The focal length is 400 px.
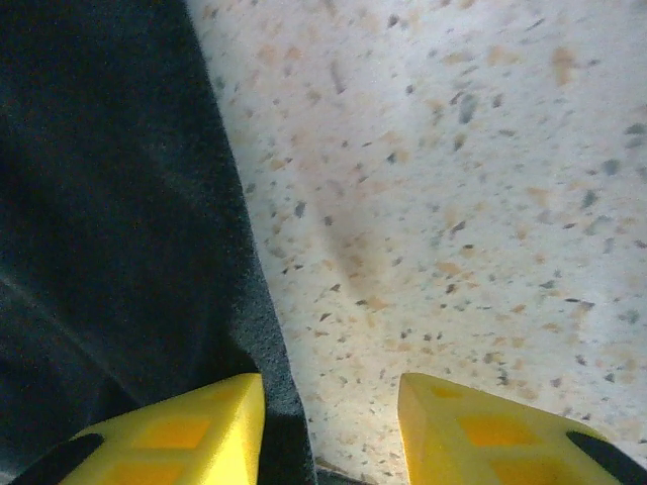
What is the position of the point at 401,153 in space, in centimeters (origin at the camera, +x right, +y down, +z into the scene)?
(1.6, -1.9, 8.2)

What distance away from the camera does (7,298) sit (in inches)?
4.75

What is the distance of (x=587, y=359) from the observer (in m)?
0.083

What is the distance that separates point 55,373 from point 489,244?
13.7cm

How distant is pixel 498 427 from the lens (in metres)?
0.071

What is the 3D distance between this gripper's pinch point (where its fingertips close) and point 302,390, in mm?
20

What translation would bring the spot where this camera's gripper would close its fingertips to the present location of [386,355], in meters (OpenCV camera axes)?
(0.014, -0.008, 0.005)

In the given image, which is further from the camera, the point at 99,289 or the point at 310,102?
the point at 99,289

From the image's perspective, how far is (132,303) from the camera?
0.108m

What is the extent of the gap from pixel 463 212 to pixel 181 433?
6.8 centimetres

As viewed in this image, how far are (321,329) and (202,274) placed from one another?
0.033 metres

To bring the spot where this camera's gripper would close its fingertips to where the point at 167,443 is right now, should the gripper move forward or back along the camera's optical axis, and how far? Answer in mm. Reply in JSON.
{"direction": "back", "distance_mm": 27}

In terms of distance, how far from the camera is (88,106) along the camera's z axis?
0.311 ft

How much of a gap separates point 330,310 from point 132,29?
7.8 centimetres

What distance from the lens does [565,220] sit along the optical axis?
0.076 m

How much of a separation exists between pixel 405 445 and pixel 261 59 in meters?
0.092

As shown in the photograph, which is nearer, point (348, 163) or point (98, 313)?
point (348, 163)

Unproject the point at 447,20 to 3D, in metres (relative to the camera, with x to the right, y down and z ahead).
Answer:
(0.022, -0.041, 0.071)

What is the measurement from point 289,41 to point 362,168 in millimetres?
30

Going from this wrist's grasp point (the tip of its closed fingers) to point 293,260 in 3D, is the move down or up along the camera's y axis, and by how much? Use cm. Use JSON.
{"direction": "up", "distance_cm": 3.1}

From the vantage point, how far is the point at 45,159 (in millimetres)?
102

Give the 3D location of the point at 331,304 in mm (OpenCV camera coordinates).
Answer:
(1, 14, 98)

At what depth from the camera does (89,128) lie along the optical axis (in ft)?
0.316

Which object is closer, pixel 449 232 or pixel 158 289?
pixel 449 232

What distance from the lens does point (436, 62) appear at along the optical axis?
0.074m
